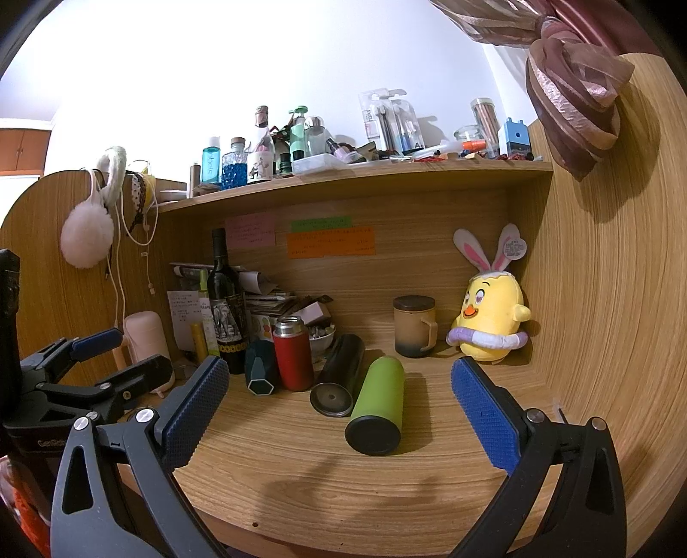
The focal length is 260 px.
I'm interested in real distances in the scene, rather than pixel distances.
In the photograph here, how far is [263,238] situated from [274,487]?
0.55 metres

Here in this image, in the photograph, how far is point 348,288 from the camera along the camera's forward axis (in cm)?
61.8

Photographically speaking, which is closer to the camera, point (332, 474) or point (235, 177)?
point (332, 474)

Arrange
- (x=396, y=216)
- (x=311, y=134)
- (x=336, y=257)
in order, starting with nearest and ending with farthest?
(x=311, y=134) < (x=396, y=216) < (x=336, y=257)

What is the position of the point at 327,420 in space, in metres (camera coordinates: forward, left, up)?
(0.350, 0.016, -0.199)

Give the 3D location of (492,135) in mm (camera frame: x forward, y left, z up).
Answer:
(401, -308, 296)

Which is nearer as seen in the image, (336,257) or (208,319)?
(208,319)

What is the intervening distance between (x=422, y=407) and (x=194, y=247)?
0.65 meters

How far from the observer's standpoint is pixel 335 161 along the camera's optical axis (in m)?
0.35

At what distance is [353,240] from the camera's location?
1.949 ft

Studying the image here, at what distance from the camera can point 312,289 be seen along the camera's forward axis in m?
0.64

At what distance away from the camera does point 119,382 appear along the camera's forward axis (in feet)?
0.32

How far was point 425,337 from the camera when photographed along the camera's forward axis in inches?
19.70

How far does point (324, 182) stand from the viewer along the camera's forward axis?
1.223 feet

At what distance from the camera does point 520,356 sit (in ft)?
1.45

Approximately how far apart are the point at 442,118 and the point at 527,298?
1.477 feet

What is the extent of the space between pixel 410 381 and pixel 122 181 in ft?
2.10

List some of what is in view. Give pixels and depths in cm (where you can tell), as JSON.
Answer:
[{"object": "black cup", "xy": [339, 379], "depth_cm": 36.9}, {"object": "green cup", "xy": [379, 406], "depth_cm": 28.4}, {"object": "red flask", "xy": [293, 353], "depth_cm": 41.9}, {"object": "wooden side wall", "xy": [601, 301]}, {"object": "lidded brown mug", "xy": [414, 325], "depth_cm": 50.3}, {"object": "dark teal cup", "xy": [259, 371], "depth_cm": 41.5}]
